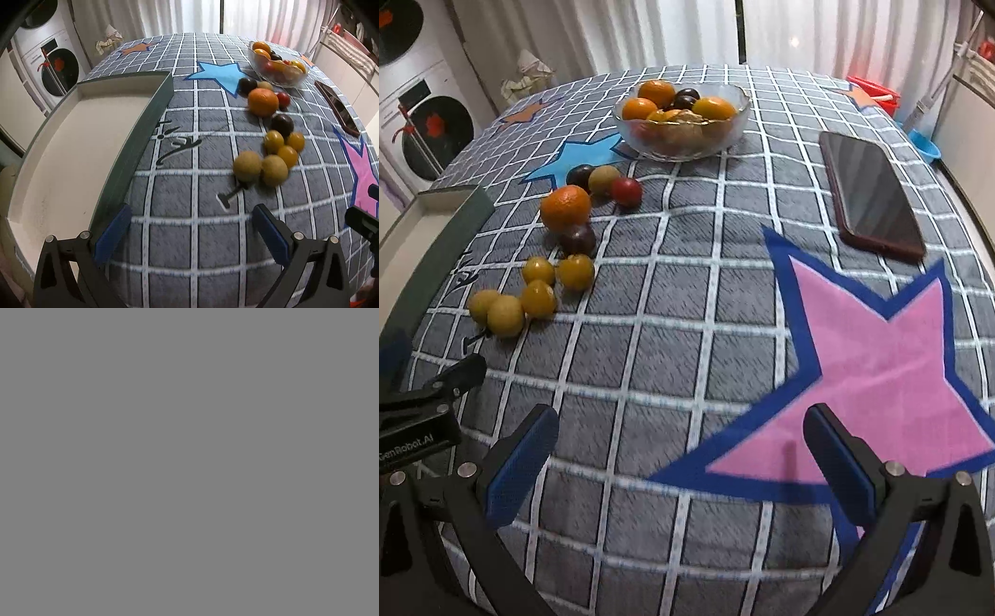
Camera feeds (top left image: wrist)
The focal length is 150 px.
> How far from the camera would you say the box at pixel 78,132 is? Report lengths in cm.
It's about 16.4 cm away.
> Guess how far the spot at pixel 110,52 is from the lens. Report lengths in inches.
It's 43.7 in away.
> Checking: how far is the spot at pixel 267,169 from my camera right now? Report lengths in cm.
That's 10.8 cm.
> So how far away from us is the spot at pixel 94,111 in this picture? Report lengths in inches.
It's 7.2 in away.
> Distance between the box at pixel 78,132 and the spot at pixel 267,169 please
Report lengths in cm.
Somewhere around 23.9 cm.
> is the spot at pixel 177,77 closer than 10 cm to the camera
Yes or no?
No.
